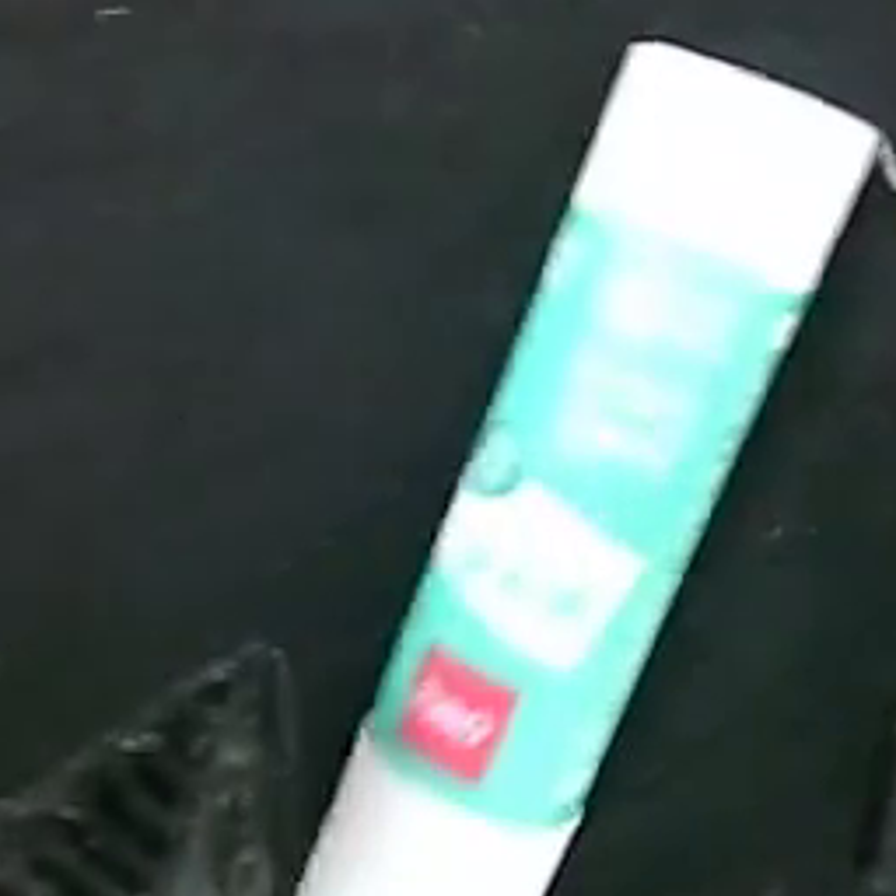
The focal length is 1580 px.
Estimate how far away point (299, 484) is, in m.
0.145
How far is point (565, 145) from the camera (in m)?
0.137
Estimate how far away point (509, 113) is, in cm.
13.6
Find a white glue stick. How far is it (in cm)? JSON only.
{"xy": [572, 537], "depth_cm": 12.8}
